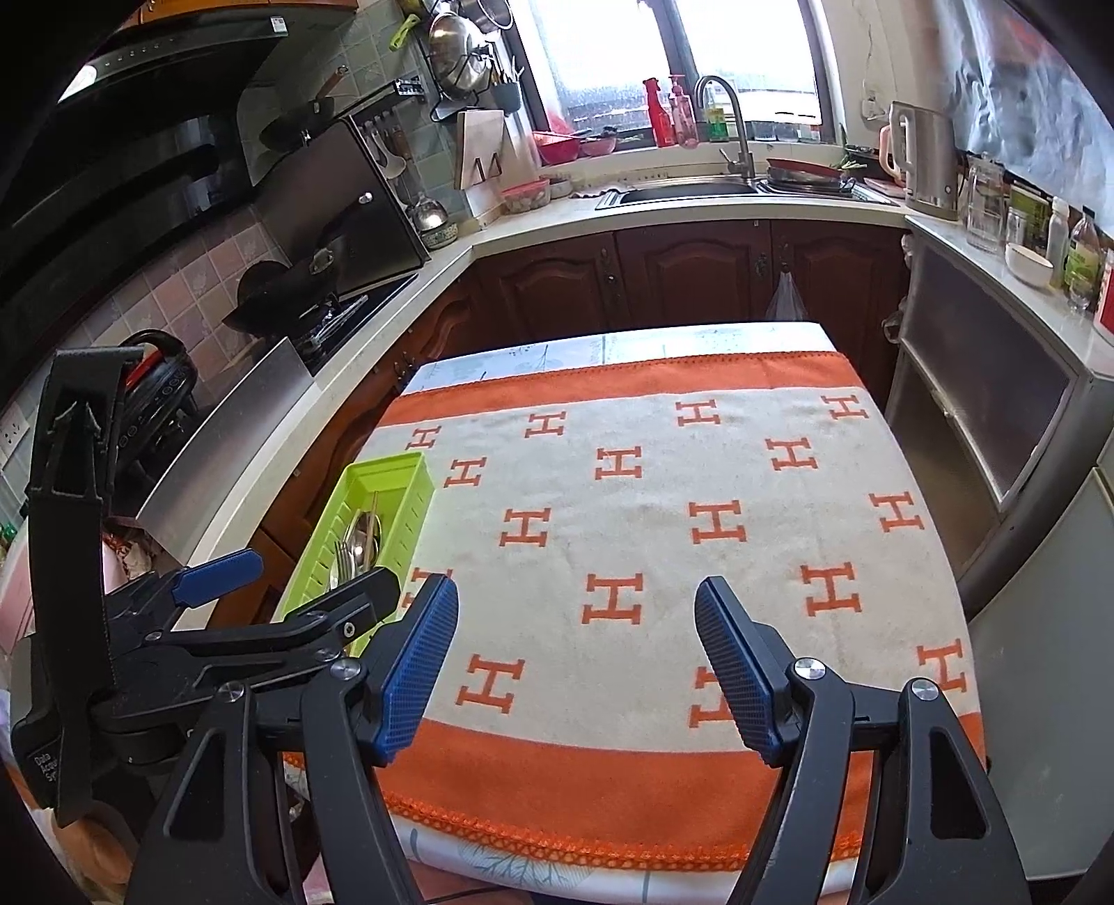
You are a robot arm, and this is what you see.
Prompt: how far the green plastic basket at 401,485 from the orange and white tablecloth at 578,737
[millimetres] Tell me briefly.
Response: Best guess: 354 mm.

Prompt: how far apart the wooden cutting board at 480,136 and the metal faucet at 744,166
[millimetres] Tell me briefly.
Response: It comes to 792 mm.

